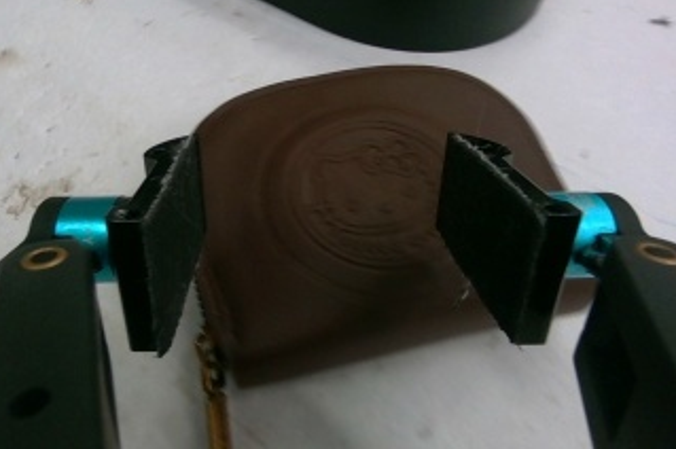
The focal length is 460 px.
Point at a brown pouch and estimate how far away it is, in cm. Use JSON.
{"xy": [333, 286], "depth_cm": 10.7}
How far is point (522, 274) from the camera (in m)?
0.075
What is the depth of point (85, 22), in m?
0.203
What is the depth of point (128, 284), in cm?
7.3
